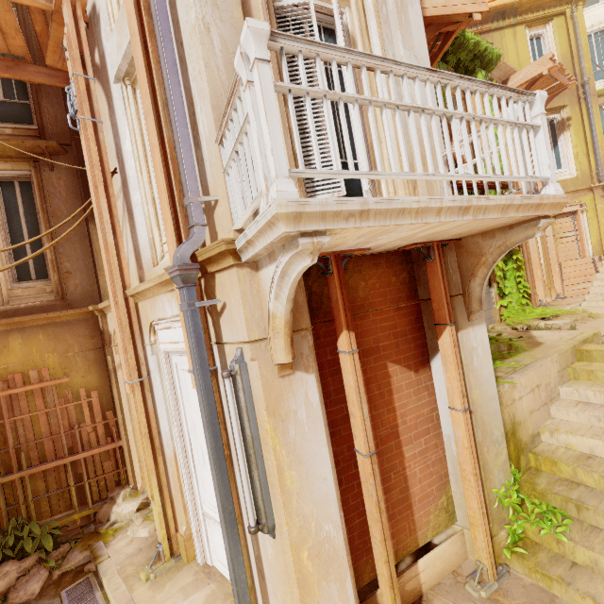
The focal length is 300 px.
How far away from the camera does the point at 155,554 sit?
16.2ft

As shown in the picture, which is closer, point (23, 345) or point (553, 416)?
point (553, 416)

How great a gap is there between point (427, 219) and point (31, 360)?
7.83m

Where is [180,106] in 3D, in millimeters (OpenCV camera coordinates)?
(-1213, -1959, 3021)

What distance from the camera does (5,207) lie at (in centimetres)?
677

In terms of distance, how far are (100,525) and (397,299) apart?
7357 millimetres

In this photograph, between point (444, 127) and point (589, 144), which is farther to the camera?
point (589, 144)

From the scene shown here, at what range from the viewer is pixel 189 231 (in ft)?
10.6

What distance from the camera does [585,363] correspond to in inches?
229

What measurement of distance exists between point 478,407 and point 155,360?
4889 mm

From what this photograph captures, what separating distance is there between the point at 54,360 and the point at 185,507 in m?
4.19

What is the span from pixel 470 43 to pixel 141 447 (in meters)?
13.6

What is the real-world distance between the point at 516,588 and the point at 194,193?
593 cm

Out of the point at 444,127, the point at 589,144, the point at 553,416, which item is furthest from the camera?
the point at 589,144

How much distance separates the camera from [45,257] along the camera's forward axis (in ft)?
22.5

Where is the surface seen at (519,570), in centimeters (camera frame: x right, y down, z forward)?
(279, 345, 388)

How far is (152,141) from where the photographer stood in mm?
3227

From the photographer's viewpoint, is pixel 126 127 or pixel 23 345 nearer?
pixel 126 127

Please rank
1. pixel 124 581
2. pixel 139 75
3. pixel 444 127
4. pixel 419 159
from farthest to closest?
1. pixel 124 581
2. pixel 139 75
3. pixel 444 127
4. pixel 419 159

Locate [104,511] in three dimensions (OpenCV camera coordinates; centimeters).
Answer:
(-416, 440, 635)

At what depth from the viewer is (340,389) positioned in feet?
11.8

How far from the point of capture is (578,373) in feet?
18.5

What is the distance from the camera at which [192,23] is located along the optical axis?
300 centimetres
